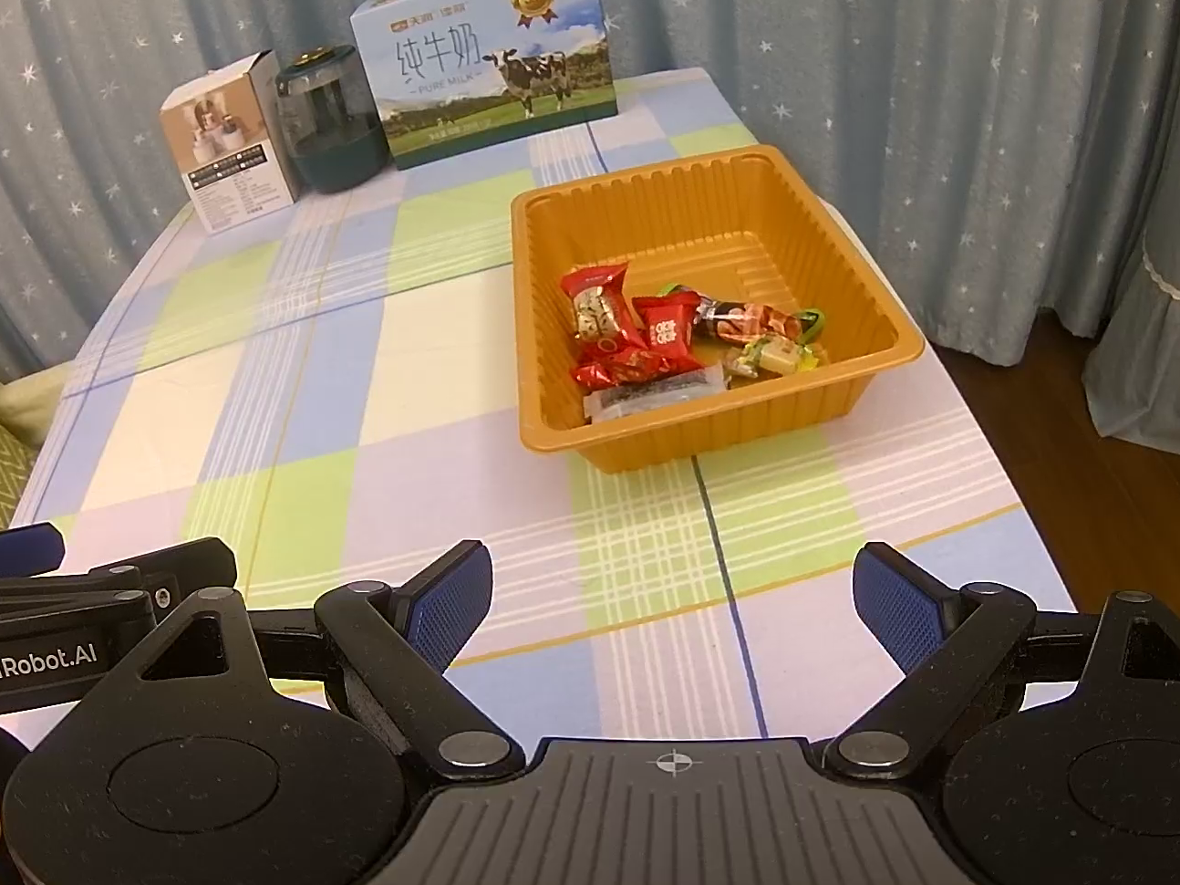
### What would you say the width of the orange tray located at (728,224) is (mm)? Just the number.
216

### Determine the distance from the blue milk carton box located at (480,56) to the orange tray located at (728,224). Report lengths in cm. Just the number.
37.4

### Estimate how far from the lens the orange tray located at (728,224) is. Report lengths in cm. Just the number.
54.9

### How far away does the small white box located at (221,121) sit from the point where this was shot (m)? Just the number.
0.628

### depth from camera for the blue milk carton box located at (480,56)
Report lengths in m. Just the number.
0.676

